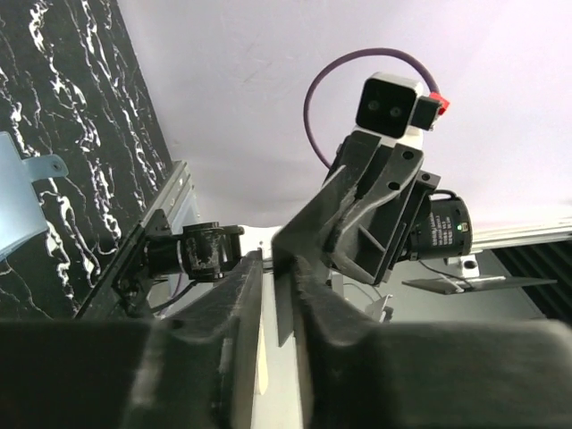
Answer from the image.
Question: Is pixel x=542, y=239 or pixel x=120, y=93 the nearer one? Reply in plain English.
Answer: Comparing pixel x=542, y=239 and pixel x=120, y=93, the smaller distance from the camera belongs to pixel x=120, y=93.

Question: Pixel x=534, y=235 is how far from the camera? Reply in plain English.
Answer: Pixel x=534, y=235 lies at roughly 83.4 cm from the camera.

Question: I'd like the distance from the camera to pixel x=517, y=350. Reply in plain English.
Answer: Pixel x=517, y=350 sits 3.2 cm from the camera.

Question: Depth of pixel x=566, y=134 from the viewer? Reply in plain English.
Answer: The picture puts pixel x=566, y=134 at a depth of 72.4 cm.

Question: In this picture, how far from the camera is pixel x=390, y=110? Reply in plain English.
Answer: Pixel x=390, y=110 lies at roughly 27.5 cm from the camera.

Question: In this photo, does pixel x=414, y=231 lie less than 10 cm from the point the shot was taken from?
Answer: no

